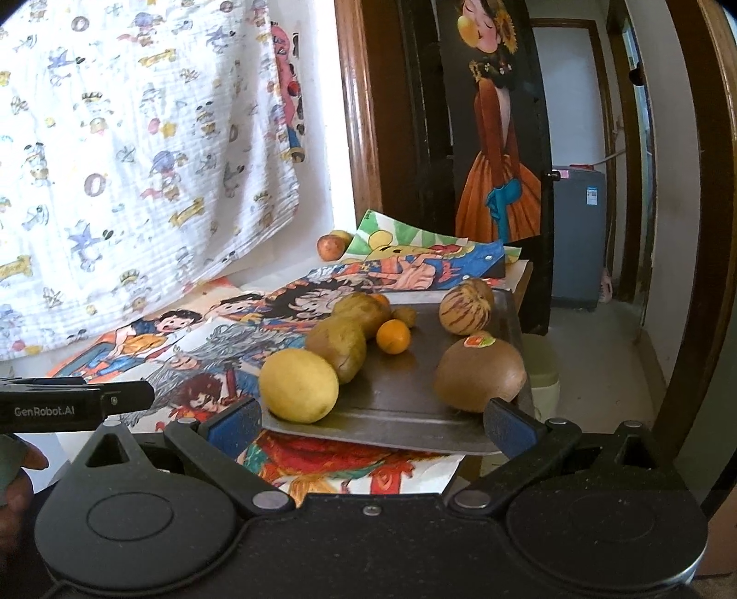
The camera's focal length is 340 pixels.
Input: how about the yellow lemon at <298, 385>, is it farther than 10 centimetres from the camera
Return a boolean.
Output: true
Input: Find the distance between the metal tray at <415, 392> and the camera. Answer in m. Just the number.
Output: 0.269
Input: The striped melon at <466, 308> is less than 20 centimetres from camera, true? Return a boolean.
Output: false
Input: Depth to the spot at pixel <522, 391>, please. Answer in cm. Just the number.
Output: 22.2
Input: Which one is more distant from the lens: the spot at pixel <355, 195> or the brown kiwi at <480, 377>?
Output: spot at pixel <355, 195>
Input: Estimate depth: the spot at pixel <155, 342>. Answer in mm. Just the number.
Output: 411
